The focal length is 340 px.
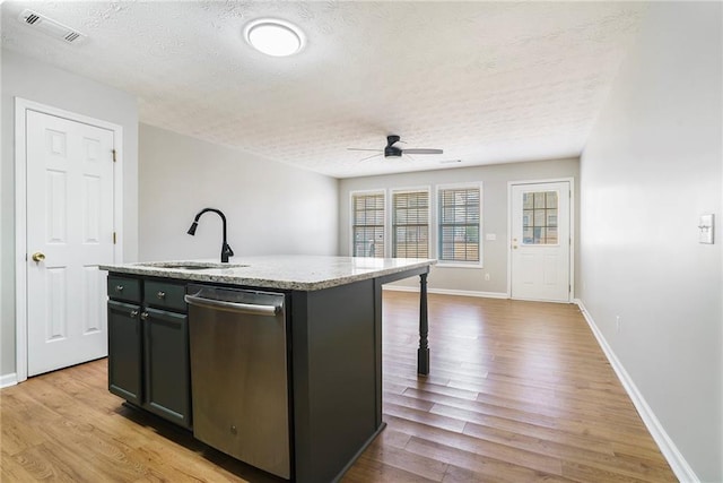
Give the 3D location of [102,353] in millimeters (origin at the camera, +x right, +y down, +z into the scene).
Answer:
(-2367, 1021, 3137)

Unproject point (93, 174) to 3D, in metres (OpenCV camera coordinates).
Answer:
(-2.35, -0.58, 3.01)

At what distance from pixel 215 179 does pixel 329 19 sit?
346cm

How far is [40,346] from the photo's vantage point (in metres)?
2.72

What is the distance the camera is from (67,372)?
280 centimetres

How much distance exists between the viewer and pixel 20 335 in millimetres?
2604

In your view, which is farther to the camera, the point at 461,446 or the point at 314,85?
the point at 314,85

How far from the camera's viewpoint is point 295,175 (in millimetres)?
6531

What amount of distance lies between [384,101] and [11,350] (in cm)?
369

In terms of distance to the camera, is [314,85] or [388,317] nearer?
[314,85]

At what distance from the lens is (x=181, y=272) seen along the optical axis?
1766 mm

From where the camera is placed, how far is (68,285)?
2883 mm

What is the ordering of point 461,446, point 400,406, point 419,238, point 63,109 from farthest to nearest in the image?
1. point 419,238
2. point 63,109
3. point 400,406
4. point 461,446

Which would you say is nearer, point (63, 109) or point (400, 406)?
point (400, 406)

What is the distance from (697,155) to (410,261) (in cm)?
150

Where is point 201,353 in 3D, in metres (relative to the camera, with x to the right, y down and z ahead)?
(-0.78, 0.54, 1.67)

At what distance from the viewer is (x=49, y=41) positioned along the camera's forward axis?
95.5 inches

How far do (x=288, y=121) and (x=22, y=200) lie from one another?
248 centimetres

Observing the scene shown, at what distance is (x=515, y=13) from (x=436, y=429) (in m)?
2.48

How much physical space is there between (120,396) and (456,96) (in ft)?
11.6

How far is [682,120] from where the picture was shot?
156 centimetres

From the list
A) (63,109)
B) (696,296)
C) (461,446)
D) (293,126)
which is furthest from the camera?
(293,126)

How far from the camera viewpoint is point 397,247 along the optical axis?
728cm
